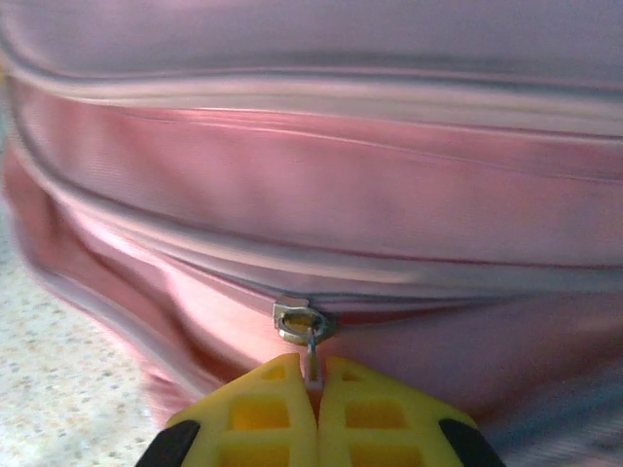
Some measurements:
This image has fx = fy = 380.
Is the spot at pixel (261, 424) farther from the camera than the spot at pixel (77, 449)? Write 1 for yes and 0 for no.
0

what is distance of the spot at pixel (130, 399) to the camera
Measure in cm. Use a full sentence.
The camera is separated from the spot at pixel (130, 399) by 19.2cm.

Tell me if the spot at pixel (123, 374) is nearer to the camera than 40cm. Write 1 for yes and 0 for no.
1

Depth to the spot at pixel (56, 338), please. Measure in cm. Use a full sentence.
The range from the camera to the spot at pixel (56, 338) is 20.9cm.

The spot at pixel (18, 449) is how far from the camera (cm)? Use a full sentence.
The spot at pixel (18, 449) lies at roughly 20.6cm from the camera.

